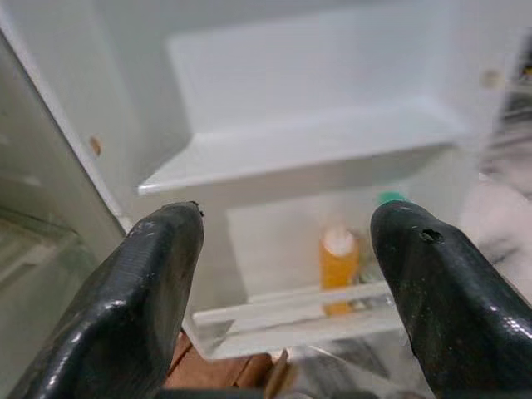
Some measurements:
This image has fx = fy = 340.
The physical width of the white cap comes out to 4.4cm.
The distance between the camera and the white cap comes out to 45.5cm.
